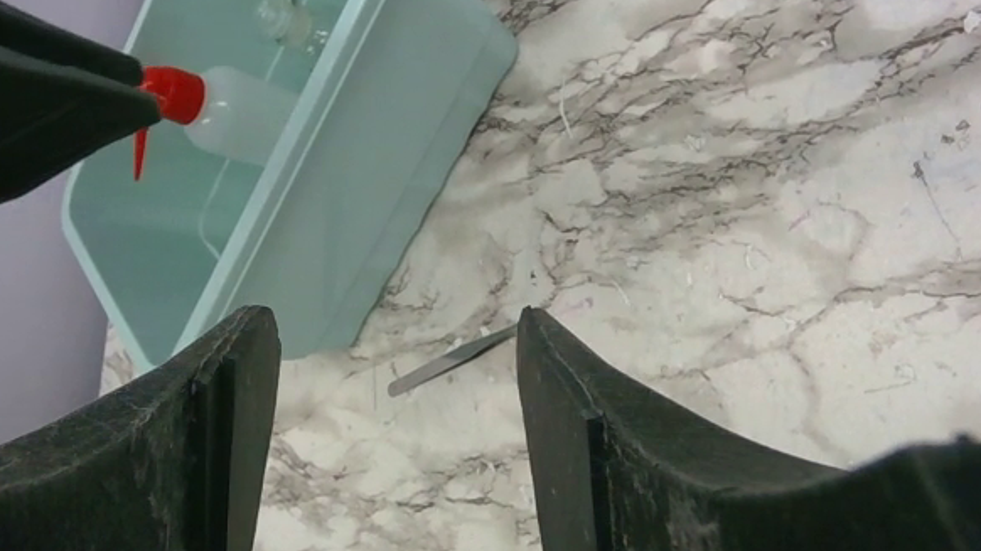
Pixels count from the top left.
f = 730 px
Operator: What's the spacing between the jaw tips and the bottle at <230, 108>, in centimeters? Reply in plain English.
Robot: From the end effector fingertips to the bottle at <230, 108> it is 36.4 cm.
Operator: What advance is still needed to bring the fingertips level with the red nozzle at <176, 85>, in centimeters? Reply in plain English.
Robot: The along-axis distance from the fingertips to the red nozzle at <176, 85> works out to 28.3 cm.
Operator: What lateral offset separates the red nozzle at <176, 85> from the gripper's fingertips, in centimeters? Reply in plain English.
Robot: I need to move sideways to line up with the red nozzle at <176, 85>, and the move is 14.7 cm to the left.
